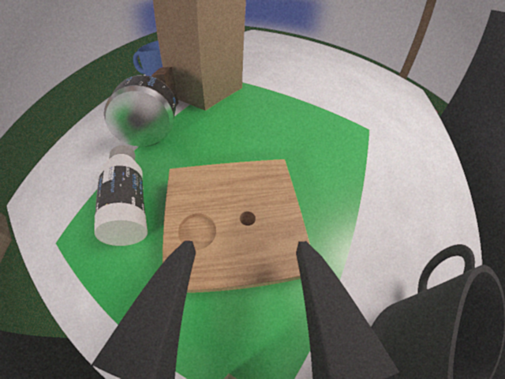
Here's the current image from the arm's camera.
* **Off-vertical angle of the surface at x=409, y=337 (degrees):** 4°
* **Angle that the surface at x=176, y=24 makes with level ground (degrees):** 90°
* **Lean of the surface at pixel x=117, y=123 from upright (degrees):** 0°
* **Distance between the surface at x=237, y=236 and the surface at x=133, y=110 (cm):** 16.7 cm
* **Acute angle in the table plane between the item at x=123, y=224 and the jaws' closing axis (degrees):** 69°
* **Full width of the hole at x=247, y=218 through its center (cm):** 1.3 cm
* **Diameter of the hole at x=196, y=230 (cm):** 3.0 cm
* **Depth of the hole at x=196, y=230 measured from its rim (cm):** 0.5 cm
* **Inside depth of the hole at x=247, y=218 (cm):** 2.1 cm
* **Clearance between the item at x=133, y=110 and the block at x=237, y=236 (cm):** 5.9 cm
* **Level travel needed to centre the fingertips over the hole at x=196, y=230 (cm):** 4.1 cm
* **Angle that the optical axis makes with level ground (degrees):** 56°
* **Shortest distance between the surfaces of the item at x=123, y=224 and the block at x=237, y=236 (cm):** 1.6 cm
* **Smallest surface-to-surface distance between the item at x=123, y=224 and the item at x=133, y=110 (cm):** 2.8 cm
